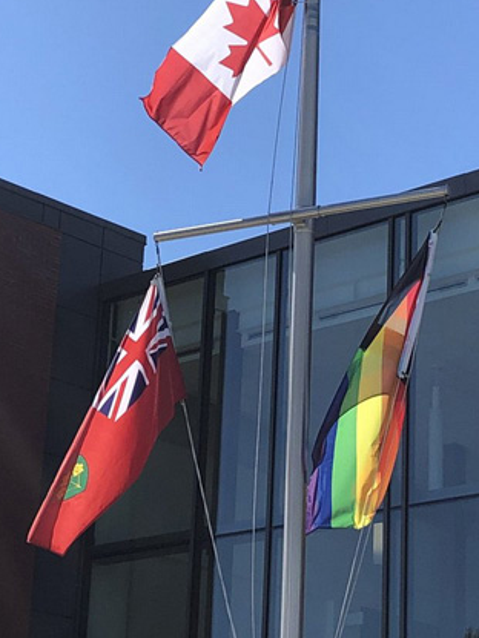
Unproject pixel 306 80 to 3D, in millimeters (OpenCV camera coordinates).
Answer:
(480, -1717, 11407)

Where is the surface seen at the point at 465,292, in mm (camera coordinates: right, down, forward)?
(2367, -281, 16635)

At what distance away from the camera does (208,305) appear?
19.6 m

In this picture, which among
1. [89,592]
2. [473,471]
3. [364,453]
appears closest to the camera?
[364,453]

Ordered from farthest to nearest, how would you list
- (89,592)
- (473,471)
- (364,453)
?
(89,592), (473,471), (364,453)

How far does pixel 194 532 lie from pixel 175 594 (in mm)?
810

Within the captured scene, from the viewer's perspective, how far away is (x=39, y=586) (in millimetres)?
19387

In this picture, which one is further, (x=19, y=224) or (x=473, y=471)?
(x=19, y=224)

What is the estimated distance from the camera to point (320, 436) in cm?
1068

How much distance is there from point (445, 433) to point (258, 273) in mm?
3875

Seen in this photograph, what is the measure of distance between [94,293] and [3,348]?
174 centimetres

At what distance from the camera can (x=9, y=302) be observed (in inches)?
781

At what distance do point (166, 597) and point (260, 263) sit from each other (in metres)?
4.17

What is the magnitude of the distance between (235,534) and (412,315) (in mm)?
7995

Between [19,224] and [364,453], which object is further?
[19,224]

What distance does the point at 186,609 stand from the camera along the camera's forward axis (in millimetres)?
18560

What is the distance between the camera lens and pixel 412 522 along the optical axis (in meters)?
16.3

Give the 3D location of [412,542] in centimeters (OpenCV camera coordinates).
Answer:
(176, 227, 1620)

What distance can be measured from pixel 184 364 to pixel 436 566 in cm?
515

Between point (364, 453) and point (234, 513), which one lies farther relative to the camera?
point (234, 513)

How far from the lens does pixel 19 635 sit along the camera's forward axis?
19030 mm

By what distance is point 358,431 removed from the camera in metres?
10.5

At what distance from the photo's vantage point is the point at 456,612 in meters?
15.6
